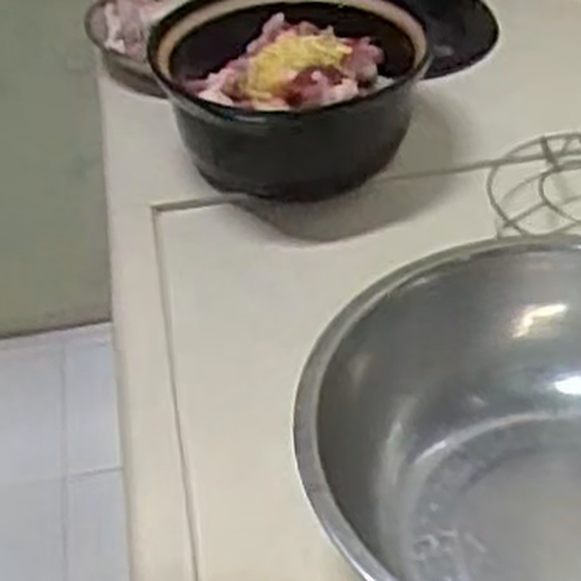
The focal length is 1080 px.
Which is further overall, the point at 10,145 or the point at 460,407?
the point at 10,145

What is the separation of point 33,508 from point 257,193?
44.11 inches

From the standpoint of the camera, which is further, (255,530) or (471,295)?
(471,295)

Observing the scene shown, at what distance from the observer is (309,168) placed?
792mm

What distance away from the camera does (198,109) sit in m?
0.760

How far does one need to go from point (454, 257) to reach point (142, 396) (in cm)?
21.5

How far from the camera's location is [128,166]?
2.810 ft

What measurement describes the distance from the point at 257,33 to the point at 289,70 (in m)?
0.136

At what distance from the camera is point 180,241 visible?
2.649 feet

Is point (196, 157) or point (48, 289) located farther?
point (48, 289)

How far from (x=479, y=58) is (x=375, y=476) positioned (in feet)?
1.693

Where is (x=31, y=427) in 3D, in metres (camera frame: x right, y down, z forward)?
(-0.440, 0.234, 1.822)

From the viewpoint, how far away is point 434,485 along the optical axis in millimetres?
604

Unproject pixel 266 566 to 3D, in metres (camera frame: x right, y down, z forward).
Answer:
(-0.012, 0.142, 0.553)

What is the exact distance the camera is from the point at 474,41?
1000 mm

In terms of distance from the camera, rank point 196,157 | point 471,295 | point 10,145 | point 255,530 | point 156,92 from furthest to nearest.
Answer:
point 10,145
point 156,92
point 196,157
point 471,295
point 255,530

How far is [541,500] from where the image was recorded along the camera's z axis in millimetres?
596

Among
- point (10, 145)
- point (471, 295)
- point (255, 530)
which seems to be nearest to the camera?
point (255, 530)

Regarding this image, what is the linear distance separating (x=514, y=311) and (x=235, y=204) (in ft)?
0.925

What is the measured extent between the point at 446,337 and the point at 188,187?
288mm

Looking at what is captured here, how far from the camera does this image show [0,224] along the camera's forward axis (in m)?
1.821

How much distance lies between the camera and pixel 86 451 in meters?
1.793

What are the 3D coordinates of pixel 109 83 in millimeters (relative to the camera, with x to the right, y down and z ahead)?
(-163, -187, 973)
